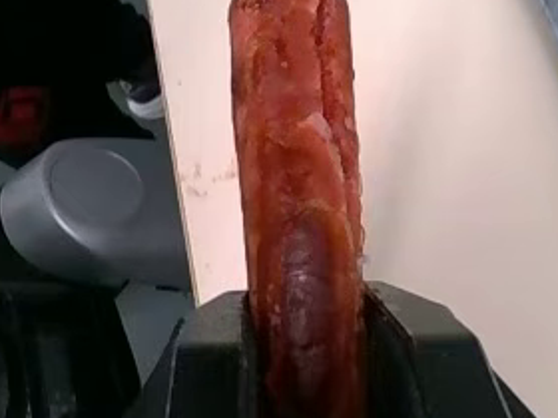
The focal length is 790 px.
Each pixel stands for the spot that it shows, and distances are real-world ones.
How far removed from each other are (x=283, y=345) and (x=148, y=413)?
20mm

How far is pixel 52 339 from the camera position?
0.370m

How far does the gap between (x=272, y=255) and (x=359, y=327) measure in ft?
0.041

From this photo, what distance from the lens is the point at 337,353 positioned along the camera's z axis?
0.277 feet

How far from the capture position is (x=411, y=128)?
25.2cm

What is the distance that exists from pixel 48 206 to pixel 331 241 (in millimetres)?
369

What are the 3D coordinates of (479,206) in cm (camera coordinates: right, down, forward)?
(5.9, -0.1, 23.5)

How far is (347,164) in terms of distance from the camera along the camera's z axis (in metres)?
0.097

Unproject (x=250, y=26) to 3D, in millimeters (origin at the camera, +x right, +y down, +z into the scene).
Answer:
(-4, -23, 101)

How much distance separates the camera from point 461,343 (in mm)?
76

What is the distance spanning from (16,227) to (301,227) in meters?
0.386

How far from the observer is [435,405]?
0.068 m

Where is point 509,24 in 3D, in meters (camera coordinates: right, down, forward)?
(0.072, -0.058, 0.250)

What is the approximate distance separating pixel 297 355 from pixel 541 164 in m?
0.167

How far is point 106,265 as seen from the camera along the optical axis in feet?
1.440

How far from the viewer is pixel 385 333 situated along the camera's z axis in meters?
0.082

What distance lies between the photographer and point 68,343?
37.4cm
